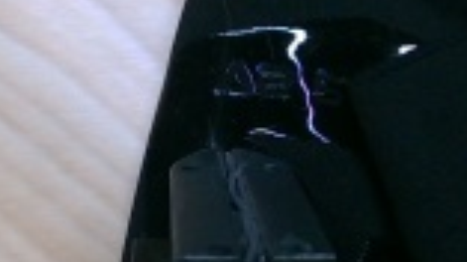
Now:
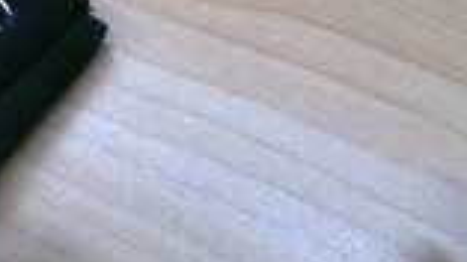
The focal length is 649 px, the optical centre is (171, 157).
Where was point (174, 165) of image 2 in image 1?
out of view
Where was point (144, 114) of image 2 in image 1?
out of view
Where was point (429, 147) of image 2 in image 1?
out of view
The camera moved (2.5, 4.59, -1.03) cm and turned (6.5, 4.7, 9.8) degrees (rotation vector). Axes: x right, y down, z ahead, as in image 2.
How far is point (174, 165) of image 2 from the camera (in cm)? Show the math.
In image 1: out of view, so can't triangulate
Depth ≈ 11.4 cm
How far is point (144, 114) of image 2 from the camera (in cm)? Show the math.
In image 1: out of view, so can't triangulate
Depth ≈ 11.9 cm
